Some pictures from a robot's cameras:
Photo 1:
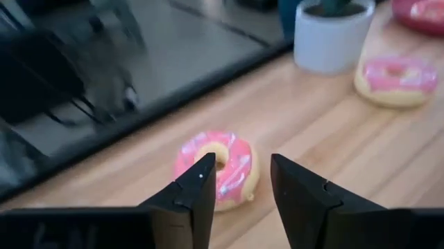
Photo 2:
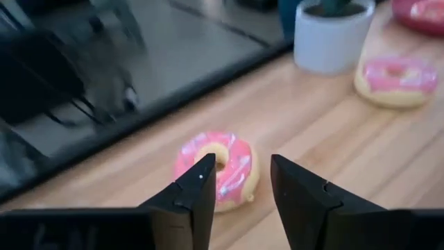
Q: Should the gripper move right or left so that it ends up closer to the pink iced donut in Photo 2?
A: right
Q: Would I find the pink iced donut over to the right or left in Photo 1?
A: right
